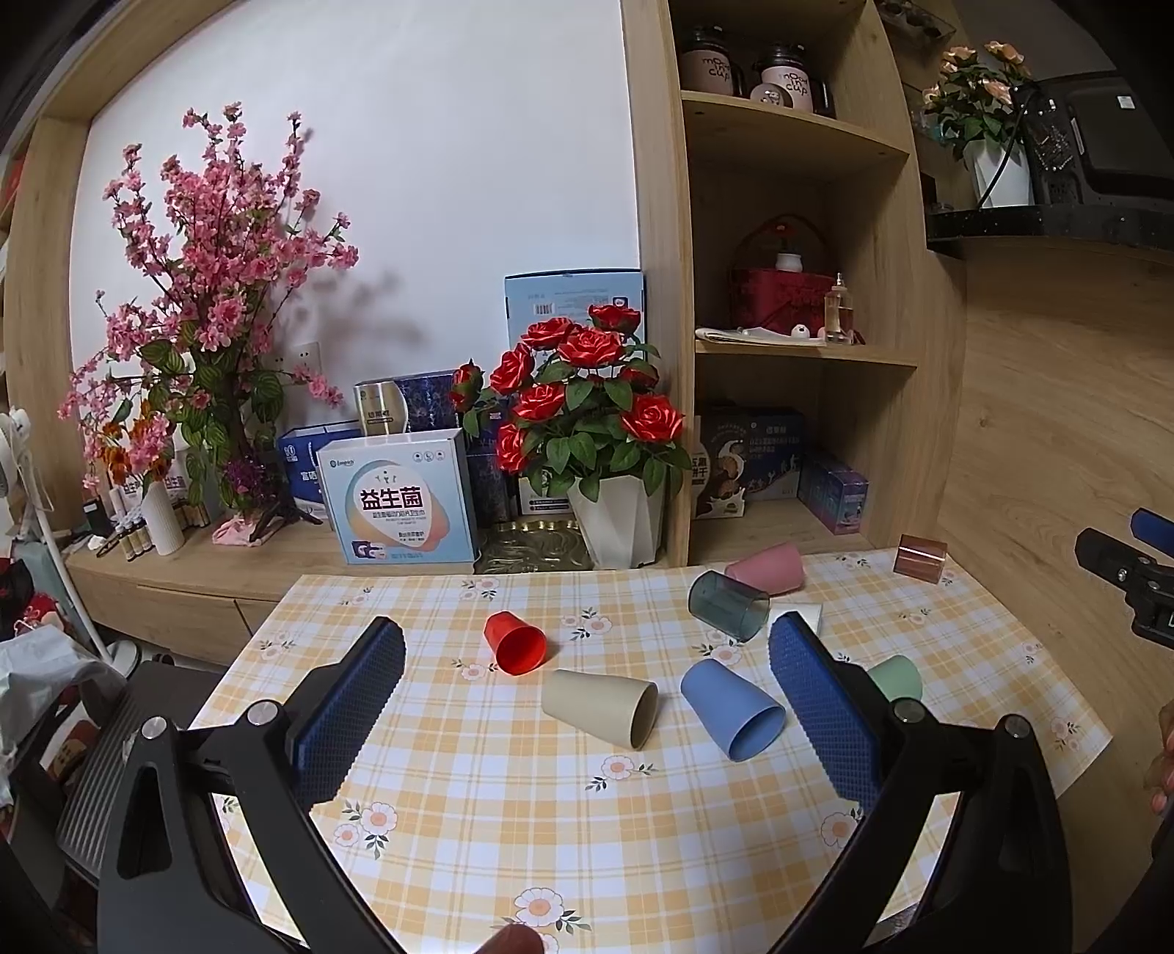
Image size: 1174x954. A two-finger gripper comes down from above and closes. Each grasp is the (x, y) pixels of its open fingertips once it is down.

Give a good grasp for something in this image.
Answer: [[480, 648], [551, 633]]

